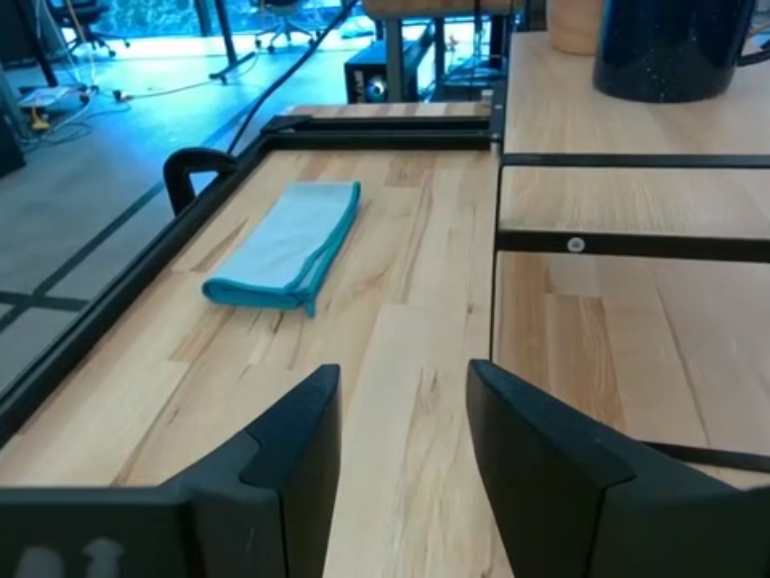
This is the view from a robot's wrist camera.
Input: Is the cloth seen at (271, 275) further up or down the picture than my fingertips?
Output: up
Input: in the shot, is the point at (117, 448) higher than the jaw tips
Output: no
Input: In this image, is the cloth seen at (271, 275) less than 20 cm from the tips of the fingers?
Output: no
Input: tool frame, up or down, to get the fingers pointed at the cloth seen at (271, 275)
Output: down
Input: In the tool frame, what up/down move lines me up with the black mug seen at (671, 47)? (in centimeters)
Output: up by 9.1 cm
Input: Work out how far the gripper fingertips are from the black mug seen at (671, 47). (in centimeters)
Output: 33.8 cm
